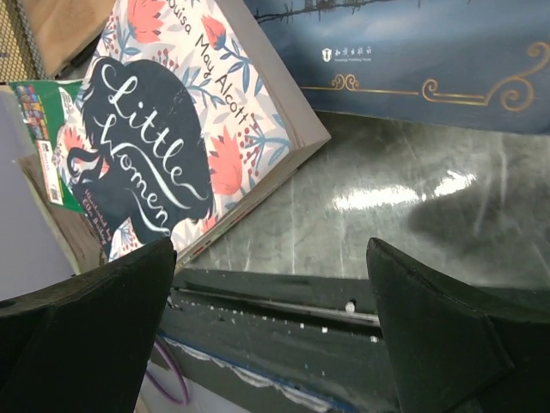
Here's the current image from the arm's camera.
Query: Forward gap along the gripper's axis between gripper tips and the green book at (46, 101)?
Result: 0.193 m
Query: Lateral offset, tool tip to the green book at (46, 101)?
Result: 0.217 m left
